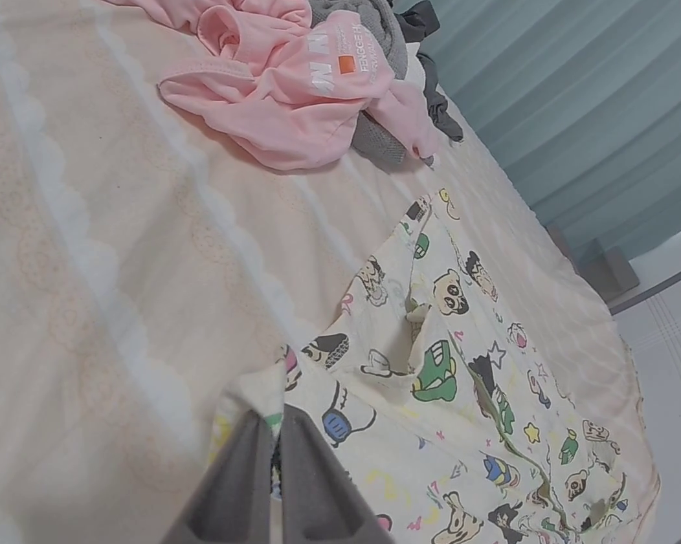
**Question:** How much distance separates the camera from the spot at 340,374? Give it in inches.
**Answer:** Estimated at 6.5 inches.

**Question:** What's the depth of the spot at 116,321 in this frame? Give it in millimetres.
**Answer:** Maybe 108 millimetres.

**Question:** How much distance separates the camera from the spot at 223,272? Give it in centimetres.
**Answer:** It's roughly 15.5 centimetres from the lens.

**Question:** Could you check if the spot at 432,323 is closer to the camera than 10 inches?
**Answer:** Yes.

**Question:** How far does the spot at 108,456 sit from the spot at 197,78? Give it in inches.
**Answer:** Roughly 7.8 inches in a straight line.

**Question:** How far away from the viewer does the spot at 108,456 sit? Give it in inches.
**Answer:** Roughly 3.4 inches.

